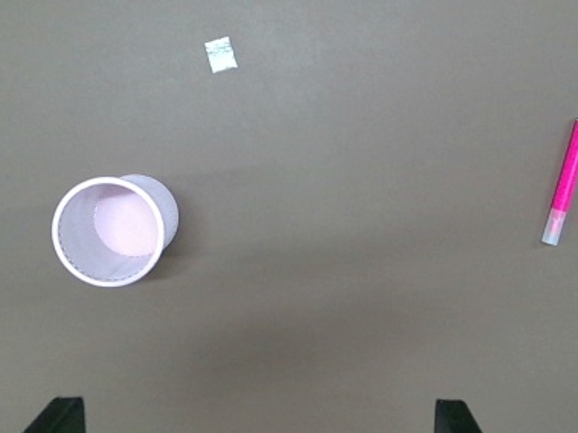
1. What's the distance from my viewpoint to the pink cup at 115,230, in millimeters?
The depth is 552 millimeters.
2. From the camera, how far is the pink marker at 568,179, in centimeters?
About 57 centimeters.
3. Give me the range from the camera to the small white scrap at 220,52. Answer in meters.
Depth: 0.55 meters.
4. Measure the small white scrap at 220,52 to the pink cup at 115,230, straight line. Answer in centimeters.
I get 19 centimeters.
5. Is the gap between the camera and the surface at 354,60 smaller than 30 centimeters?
no
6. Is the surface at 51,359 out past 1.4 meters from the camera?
no
